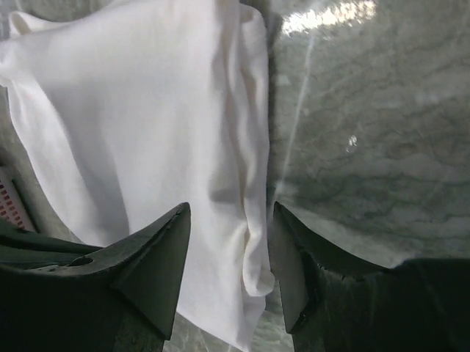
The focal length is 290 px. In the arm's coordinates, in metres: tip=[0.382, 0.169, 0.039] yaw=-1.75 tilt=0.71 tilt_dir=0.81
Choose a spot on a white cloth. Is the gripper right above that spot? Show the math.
White cloth: at (137, 98)
Going straight down, the gripper lands at: (242, 200)
Offset right in the image ~ -0.076 m
Offset up in the image ~ 0.045 m
Image right, in the arm's axes = (cos(yaw), sin(yaw)) = (cos(-1.75), sin(-1.75)) = (-0.178, -0.984)
Image up, in the arm's axes = (-sin(yaw), cos(yaw)) = (0.984, -0.178)
Move = offset right * image right + offset up * image up = -0.076 * (-0.178, -0.984) + 0.045 * (0.984, -0.178) = (0.058, 0.067) m
Goal = tip + move = (0.382, 0.169) + (0.058, 0.067) = (0.440, 0.236) m
Distance to move = sqrt(0.058**2 + 0.067**2) = 0.089 m
Lined up (within 0.02 m)? 0.089 >= 0.02, so no
